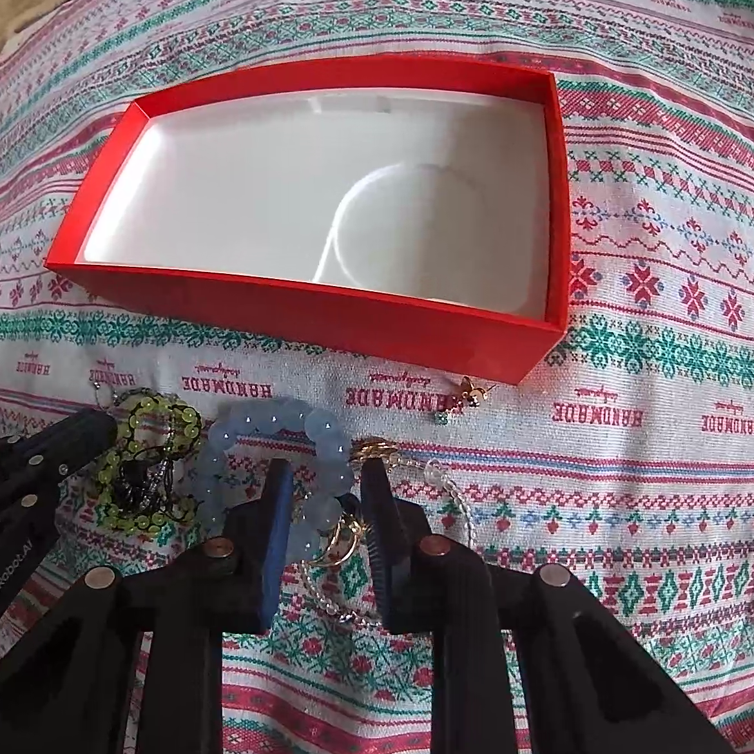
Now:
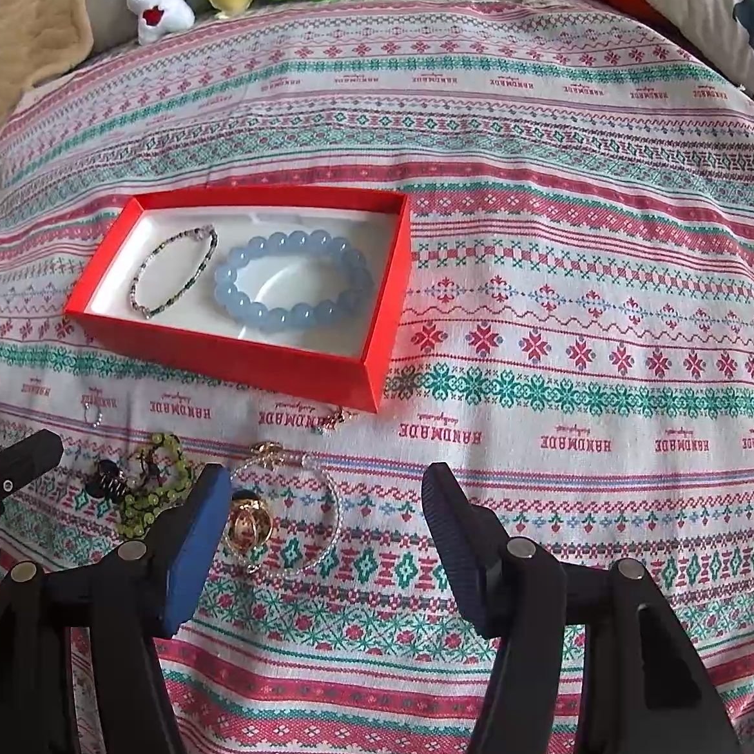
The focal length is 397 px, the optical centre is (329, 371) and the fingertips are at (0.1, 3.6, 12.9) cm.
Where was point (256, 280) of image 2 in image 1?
[329, 195]
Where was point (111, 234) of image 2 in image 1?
[105, 153]
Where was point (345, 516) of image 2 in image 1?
[477, 532]
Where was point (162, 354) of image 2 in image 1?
[191, 309]
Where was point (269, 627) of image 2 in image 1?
[377, 684]
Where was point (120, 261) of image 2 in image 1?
[120, 188]
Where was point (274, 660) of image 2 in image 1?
[384, 721]
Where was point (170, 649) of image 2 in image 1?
[240, 698]
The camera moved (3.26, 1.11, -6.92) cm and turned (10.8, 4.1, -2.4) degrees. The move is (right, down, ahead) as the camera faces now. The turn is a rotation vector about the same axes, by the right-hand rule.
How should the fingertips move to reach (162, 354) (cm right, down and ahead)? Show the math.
Match in image 1: (191, 309)
Lens distortion: small
Corrected for the turn = (191, 309) rotated by (-10.8, -4.1, 2.4) degrees = (161, 377)
Parallax in y = 377 - 354 = 23 px
Pixels from centre = 377 - 371 = 6 px
Depth = (focal length * move down - pixels from centre * move ahead) / parallax = (397 * 1.11 - 6 * (-6.92)) / 23 = (440.67 - (-41.52)) / 23 = 482.19 / 23 = 21.0 cm
Right of the camera ≈ -9.5 cm
Down from the camera ≈ -1.0 cm
From the fingertips = (right, down, depth) - fingertips = (-9.5, -1.0, 21.0) - (0.1, 3.6, 12.9) = (-9.6, -4.6, 8.1) cm
Would closing now pinch that exact spot? no
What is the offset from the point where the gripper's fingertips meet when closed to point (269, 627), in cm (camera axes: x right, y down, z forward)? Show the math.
Match in image 1: (377, 684)
Lens distortion: too large to triangulate
Depth by eye ≈ 15.6 cm
Right of the camera ≈ -2.8 cm
Down from the camera ≈ 12.0 cm
From the fingertips = (right, down, depth) - fingertips = (-2.8, 12.0, 15.6) - (0.1, 3.6, 12.9) = (-2.9, 8.4, 2.7) cm
Would closing now pinch that exact spot? no
